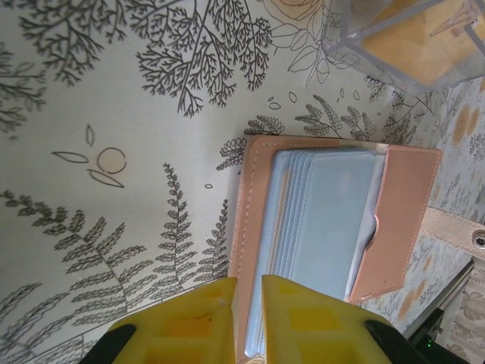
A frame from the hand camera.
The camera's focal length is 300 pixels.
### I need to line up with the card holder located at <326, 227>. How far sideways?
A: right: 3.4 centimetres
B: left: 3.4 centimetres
A

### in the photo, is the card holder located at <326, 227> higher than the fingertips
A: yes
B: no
A

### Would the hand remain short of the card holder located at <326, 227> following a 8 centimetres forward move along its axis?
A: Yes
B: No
B

